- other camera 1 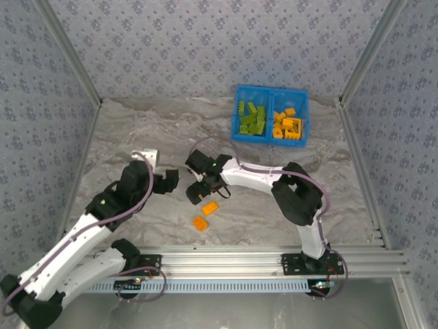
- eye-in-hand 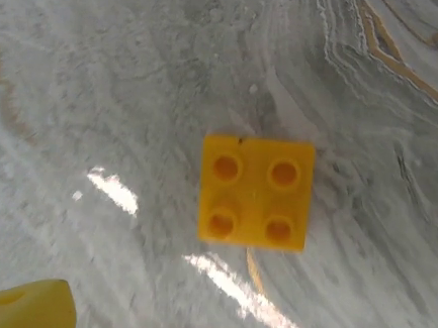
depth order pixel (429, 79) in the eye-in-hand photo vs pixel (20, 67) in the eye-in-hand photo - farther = pixel (20, 67) in the eye-in-hand photo
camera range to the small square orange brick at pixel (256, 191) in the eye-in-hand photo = 111 mm
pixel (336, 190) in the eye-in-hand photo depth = 118 mm
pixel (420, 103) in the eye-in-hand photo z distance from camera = 108 mm
